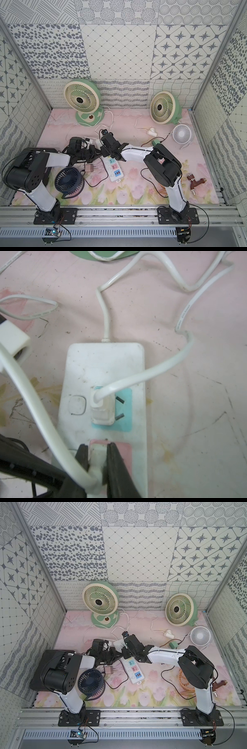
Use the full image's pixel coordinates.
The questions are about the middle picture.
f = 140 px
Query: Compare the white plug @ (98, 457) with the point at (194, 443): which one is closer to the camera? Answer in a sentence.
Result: Comparing how far the white plug @ (98, 457) and the point at (194, 443) are from the camera, the nearer is the white plug @ (98, 457).
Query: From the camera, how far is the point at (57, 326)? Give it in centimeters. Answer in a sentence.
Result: From the viewpoint of this photo, the point at (57, 326) is 18cm away.
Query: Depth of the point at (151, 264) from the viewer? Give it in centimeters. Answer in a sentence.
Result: The distance from the camera to the point at (151, 264) is 21cm.
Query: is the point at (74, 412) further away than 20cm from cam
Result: No
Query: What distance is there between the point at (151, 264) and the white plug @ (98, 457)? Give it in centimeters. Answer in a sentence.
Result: The distance of the point at (151, 264) from the white plug @ (98, 457) is about 24cm.
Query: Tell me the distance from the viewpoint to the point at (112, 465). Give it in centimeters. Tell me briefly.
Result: The point at (112, 465) appears at a camera distance of 7cm.
